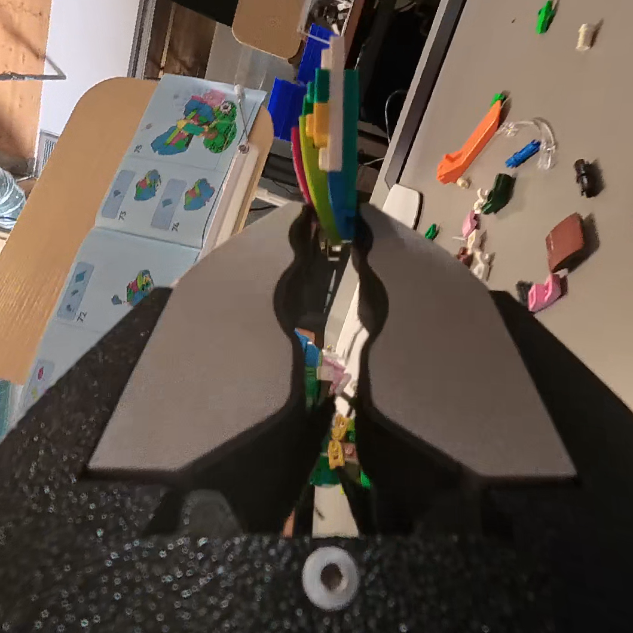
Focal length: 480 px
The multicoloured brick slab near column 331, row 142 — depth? about 10.2 cm
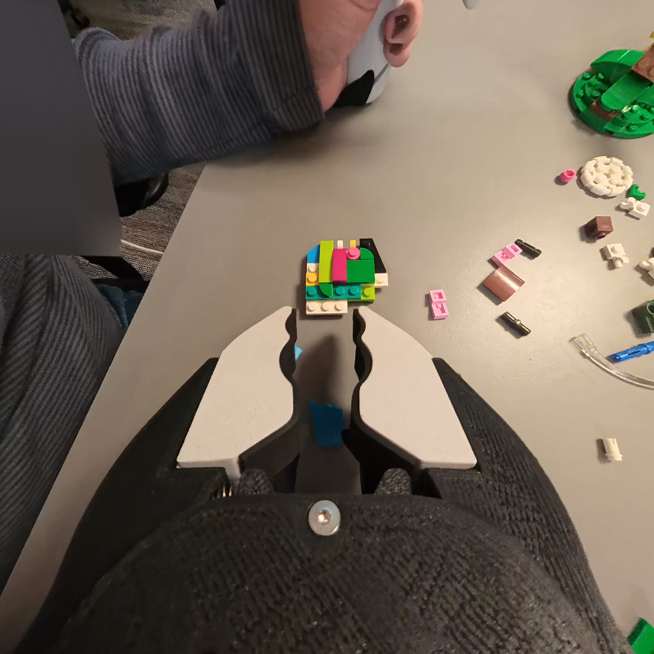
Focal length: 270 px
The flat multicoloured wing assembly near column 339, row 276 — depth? about 15.6 cm
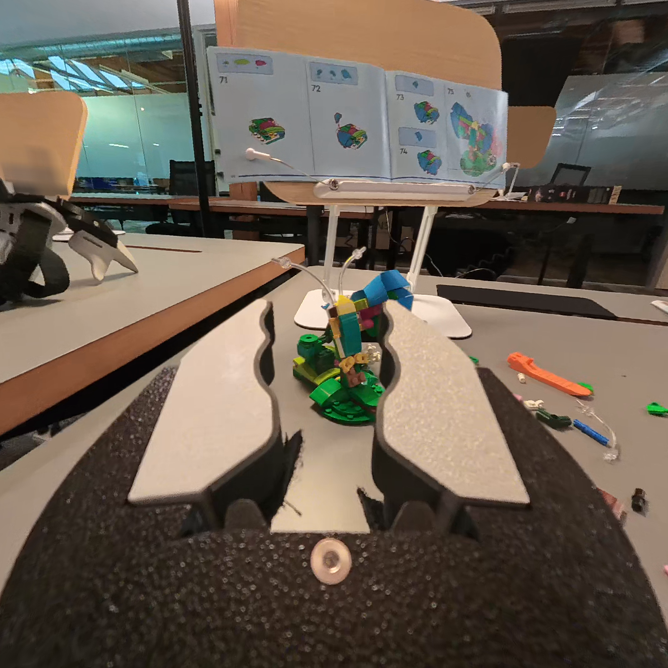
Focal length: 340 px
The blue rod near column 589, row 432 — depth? about 25.4 cm
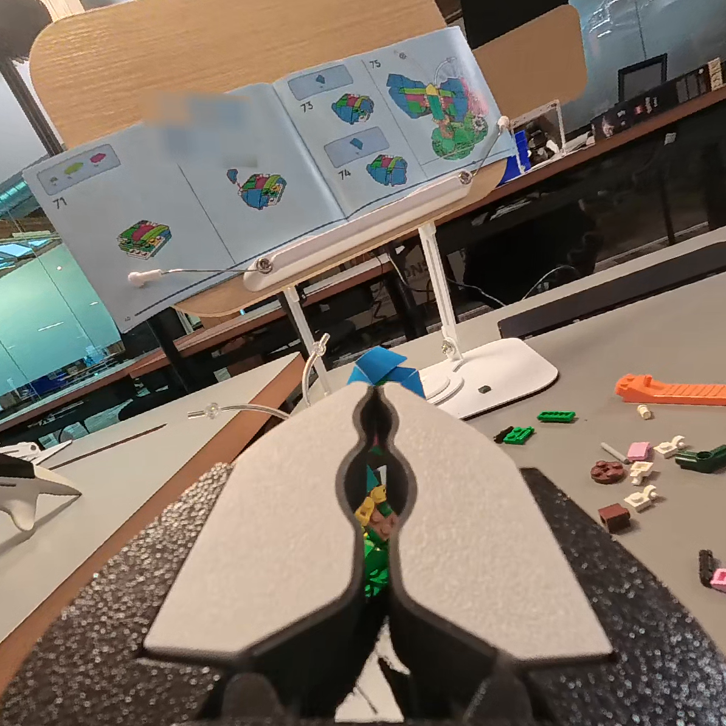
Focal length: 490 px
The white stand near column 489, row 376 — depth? about 44.4 cm
